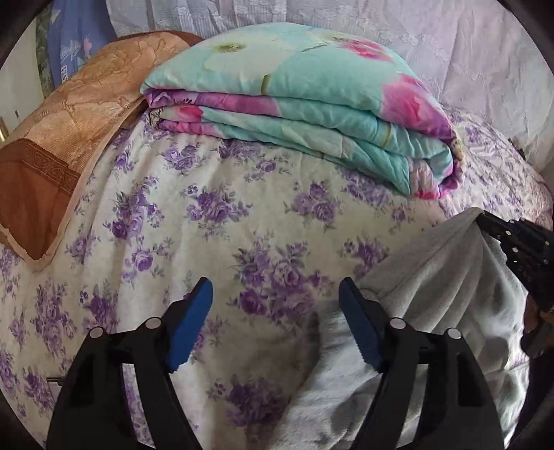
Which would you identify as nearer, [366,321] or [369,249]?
[366,321]

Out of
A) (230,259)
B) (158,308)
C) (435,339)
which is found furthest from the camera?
(230,259)

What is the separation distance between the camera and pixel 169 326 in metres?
0.070

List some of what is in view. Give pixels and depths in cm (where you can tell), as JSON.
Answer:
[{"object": "purple-flowered bedspread", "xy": [207, 215], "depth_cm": 18.0}, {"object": "pale curtain", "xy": [450, 52]}, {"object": "grey sweatpants", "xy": [432, 294]}]

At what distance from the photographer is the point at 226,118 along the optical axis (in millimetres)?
218

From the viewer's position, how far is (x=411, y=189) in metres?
0.215

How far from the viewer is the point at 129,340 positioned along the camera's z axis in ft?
0.193

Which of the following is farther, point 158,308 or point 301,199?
point 301,199

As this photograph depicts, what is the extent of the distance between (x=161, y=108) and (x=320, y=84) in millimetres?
205

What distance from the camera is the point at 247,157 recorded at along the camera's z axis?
222mm

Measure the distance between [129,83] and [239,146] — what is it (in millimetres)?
232

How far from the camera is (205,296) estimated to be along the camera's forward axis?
3.95 inches

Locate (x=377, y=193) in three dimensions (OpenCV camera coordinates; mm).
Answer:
(119, -40, 225)

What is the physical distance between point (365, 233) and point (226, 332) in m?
0.150

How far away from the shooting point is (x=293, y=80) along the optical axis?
0.179 meters

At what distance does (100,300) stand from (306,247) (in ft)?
0.589

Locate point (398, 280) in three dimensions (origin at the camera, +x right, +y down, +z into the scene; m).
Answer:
(0.084, 0.036, 0.124)

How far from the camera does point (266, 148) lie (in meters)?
0.233
